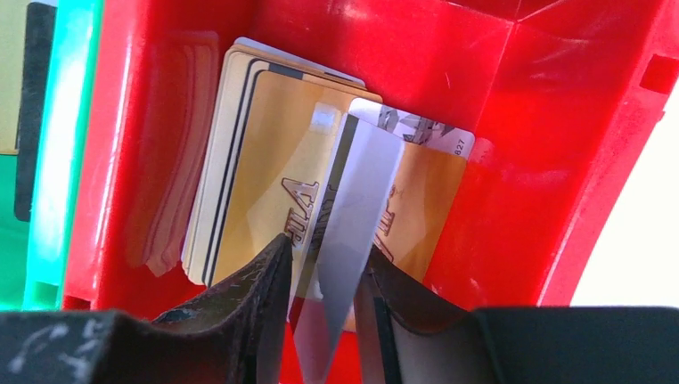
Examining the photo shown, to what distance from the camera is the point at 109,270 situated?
93mm

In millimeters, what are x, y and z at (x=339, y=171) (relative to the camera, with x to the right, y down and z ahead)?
(0, -7, 129)

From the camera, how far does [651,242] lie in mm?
169

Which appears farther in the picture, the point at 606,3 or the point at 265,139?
the point at 265,139

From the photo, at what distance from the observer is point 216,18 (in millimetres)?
112

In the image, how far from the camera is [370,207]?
116 mm

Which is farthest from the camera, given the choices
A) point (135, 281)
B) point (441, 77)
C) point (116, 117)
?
point (441, 77)

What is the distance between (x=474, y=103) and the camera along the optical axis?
15.4cm

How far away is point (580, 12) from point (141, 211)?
5.19 inches

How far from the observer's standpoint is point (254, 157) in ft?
0.42

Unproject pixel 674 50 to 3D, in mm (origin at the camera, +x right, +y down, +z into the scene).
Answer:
(70, -30, 81)

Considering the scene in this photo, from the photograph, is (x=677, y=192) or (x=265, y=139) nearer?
(x=265, y=139)

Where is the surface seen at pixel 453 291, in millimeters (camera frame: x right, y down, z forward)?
(41, 36, 141)

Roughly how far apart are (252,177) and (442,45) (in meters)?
0.09

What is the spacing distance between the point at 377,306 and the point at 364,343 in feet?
0.11

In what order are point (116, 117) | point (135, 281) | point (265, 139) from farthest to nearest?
point (265, 139), point (135, 281), point (116, 117)

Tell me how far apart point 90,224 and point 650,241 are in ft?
0.69

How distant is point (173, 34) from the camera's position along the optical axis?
3.59 inches

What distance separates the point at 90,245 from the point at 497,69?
0.488 feet

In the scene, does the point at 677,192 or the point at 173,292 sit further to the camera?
the point at 677,192

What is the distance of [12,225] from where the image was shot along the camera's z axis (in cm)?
16.9

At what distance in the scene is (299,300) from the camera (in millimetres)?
139
